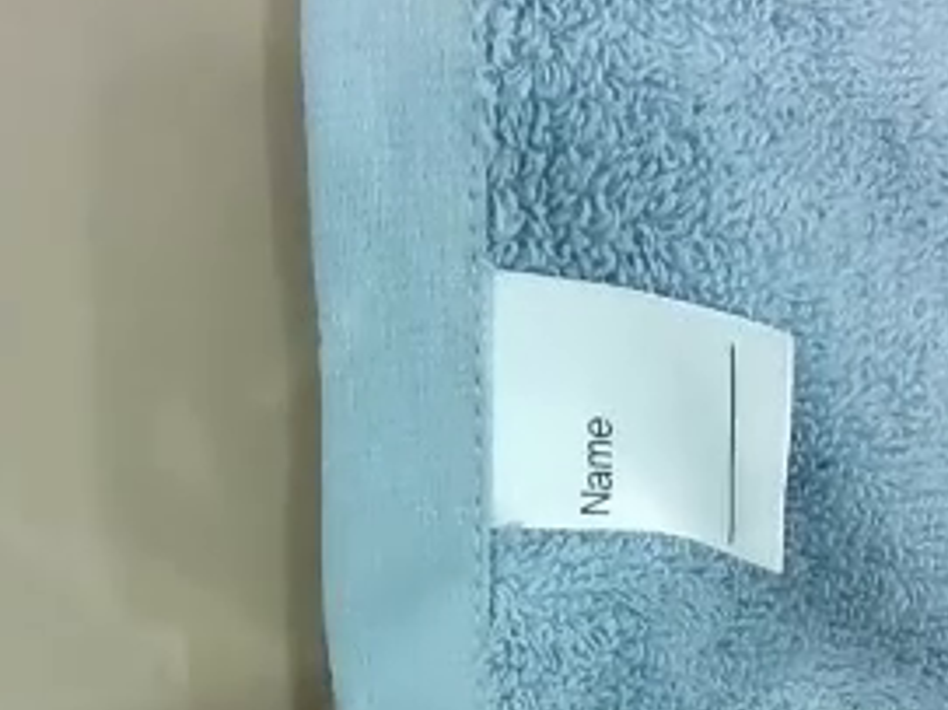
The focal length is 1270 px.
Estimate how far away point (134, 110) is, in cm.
12.6
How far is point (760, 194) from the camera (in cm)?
12.9
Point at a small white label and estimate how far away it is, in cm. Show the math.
Pixel: (641, 407)
Edge pixels: (493, 394), (787, 443)
Size in the image = sqrt((787 - 493)^2 + (443 - 394)^2) = 298 px
Physical size ≈ 3.3 cm
Depth = focal length * physical size / size in the image = 1270 * 3.3 / 298 = 14.1 cm
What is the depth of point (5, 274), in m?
0.133
